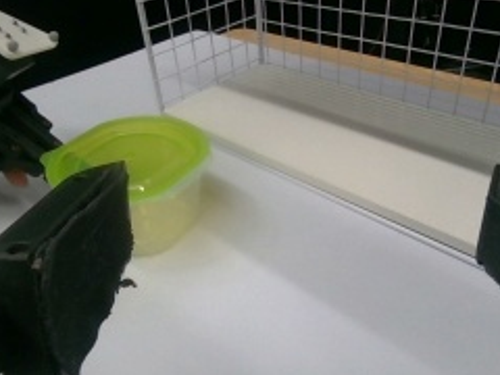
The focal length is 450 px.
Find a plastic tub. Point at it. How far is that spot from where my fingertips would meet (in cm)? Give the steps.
Where the fingertips would meet: at (295, 194), depth ≈ 11.2 cm
Plastic tub: at (161, 144), depth ≈ 33.9 cm
Ahead = object depth − fingertip depth = 33.9 − 11.2 = 22.7 cm
Right of the fingertips ≈ -8.2 cm
Down from the fingertips ≈ -2.4 cm
Straight-line distance = √(ahead² + right² + down²) = √(22.7² + (-8.2)² + (-2.4)²) = 24.3 cm
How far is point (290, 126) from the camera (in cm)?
41.7
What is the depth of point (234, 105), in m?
0.460
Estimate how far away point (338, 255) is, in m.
0.298
